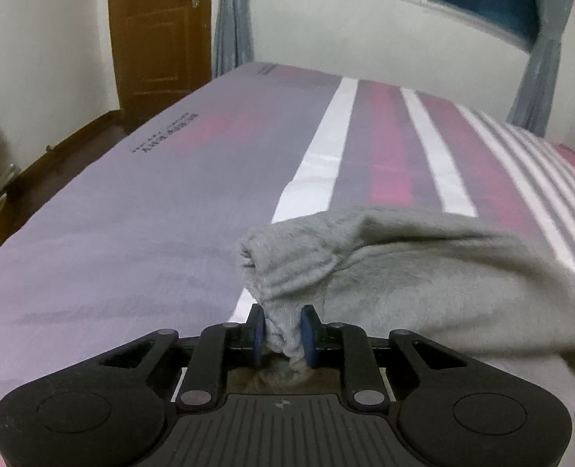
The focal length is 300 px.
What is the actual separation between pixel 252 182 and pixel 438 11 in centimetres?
165.6

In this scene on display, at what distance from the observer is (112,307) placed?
219 mm

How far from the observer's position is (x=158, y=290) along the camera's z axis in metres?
0.238

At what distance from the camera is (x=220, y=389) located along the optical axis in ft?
0.202

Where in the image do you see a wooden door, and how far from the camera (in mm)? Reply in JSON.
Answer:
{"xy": [156, 35], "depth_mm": 1472}

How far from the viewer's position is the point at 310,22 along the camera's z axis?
133.6 cm

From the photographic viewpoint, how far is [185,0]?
129.9 cm

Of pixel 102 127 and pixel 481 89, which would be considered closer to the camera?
pixel 481 89

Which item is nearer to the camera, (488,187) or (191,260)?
(191,260)

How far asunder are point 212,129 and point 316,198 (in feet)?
0.838

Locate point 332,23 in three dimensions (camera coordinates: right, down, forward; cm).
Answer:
(25.5, -117.0, 131.5)

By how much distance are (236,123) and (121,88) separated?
1.938 m

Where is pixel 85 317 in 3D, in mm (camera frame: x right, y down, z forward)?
(-179, 74, 208)

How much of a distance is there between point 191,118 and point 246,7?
124.7cm

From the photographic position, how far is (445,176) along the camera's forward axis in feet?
1.338

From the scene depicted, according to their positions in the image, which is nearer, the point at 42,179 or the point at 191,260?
the point at 191,260

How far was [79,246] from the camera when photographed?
26.7cm

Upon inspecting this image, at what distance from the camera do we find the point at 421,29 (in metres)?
1.215
